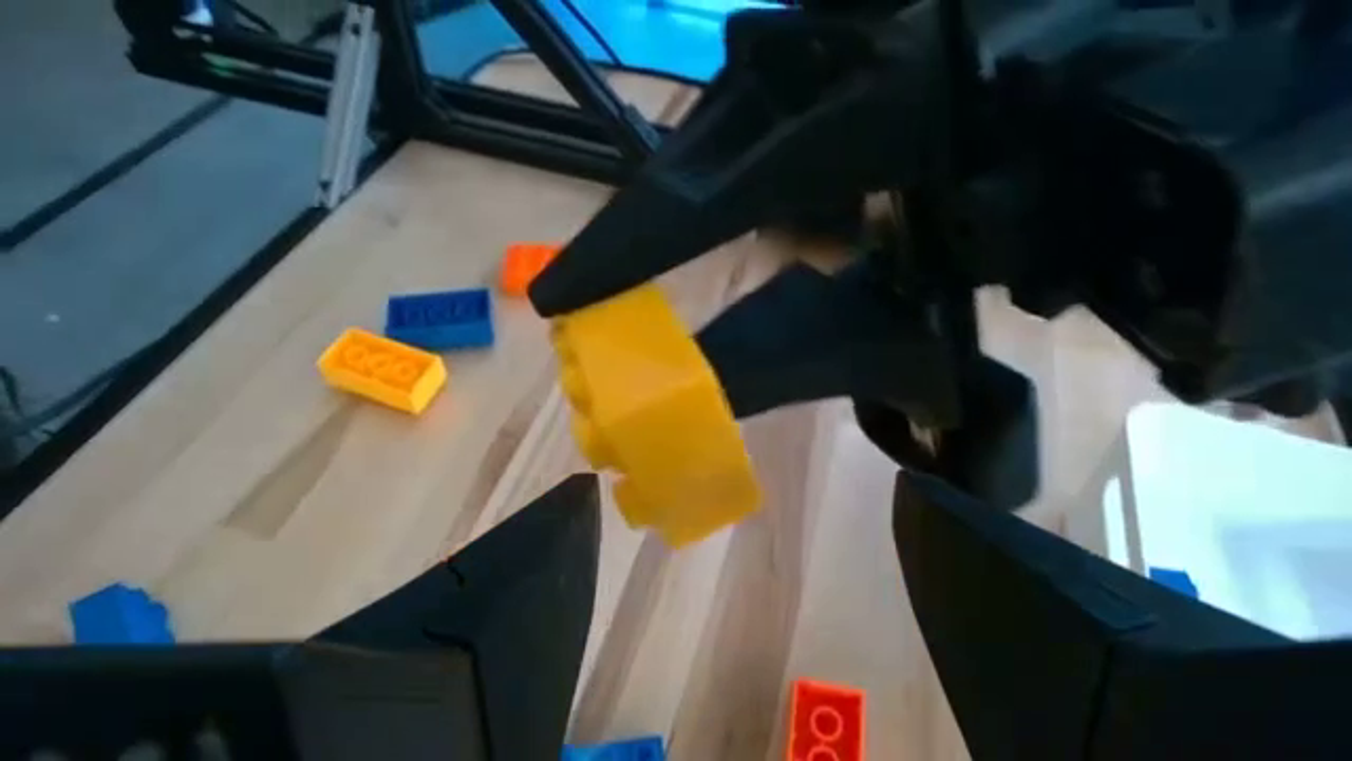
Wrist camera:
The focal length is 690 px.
Facing the same way as the lens, would the orange-yellow block at 377,368 be off to your right or left? Answer: left
A speaker who always confuses left and right asks for 'the left one' of the orange-yellow block at 377,368 and the red block at 824,704 in this picture. Which do they actually want, the orange-yellow block at 377,368 or the red block at 824,704? Answer: the red block
If the items were listed from top to bottom as they appear in the image, would the red block at 824,704 come before the blue brick at 434,320? Answer: no
If the blue brick at 434,320 were in the middle of the frame, which direction, left or right, would the camera turn to put the red block at 824,704 there instead? Answer: right
If a hook dragged the blue brick at 434,320 horizontally until it lined up with the picture's centre, would it move left or right? Answer: right
